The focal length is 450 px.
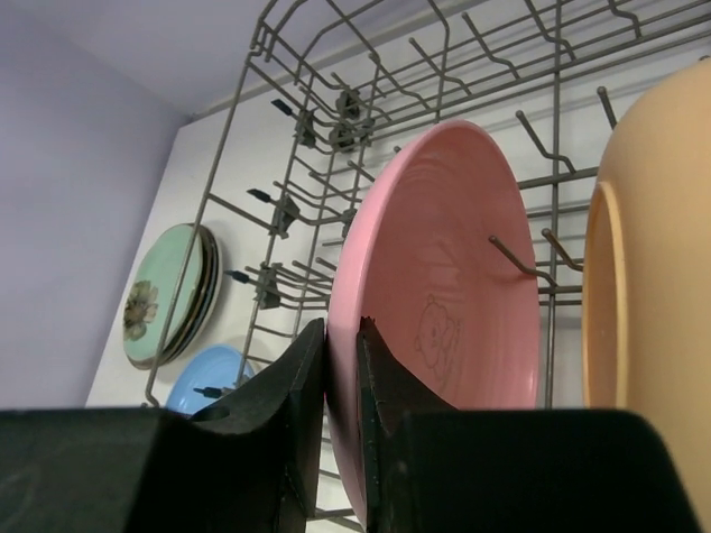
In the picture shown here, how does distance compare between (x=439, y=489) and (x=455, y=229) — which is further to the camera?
(x=455, y=229)

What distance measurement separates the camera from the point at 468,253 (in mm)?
226

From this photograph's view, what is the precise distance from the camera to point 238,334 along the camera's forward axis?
0.545 meters

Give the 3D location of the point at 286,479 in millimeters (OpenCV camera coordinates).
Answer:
(-11, 35, 73)

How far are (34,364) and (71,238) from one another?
220 mm

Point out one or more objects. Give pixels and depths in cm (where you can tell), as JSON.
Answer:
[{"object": "glossy pink plate", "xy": [446, 279], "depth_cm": 21.6}, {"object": "orange-yellow plate", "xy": [659, 313]}]

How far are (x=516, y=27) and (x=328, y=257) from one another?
0.293 meters

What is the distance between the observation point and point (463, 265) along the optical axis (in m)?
0.225

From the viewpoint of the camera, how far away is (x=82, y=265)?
2.585ft

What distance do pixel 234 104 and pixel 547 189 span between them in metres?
0.290

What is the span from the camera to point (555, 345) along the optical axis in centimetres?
30.0

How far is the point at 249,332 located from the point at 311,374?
329 millimetres

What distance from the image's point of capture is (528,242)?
0.796 feet

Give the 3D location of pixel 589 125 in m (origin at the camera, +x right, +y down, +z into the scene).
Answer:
(0.181, -0.109, 0.340)

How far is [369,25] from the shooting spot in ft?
1.838

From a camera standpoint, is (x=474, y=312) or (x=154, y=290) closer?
(x=474, y=312)

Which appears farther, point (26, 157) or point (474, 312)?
point (26, 157)

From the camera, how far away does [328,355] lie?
128mm
